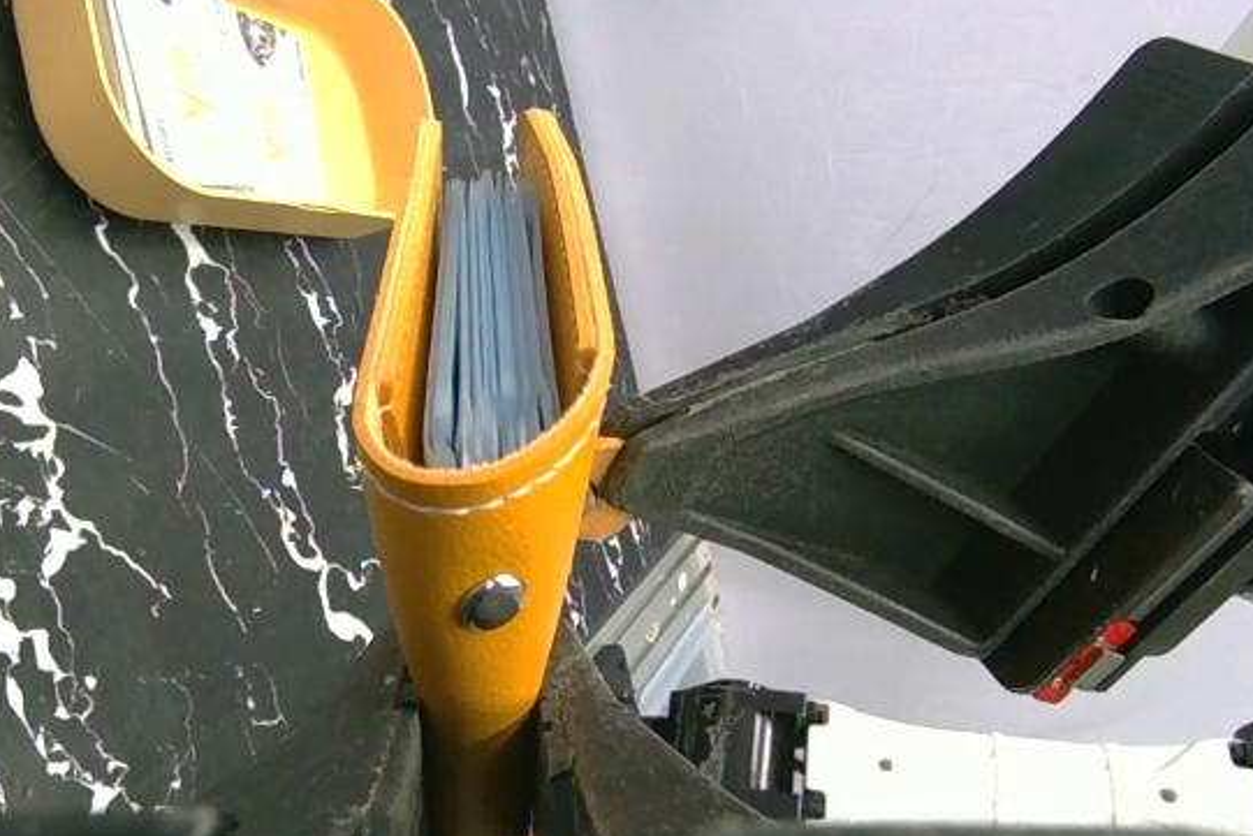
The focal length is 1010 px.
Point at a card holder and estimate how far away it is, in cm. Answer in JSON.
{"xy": [471, 524], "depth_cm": 8.5}
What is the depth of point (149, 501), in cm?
35.6
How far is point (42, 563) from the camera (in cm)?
31.7
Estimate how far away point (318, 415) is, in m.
0.439
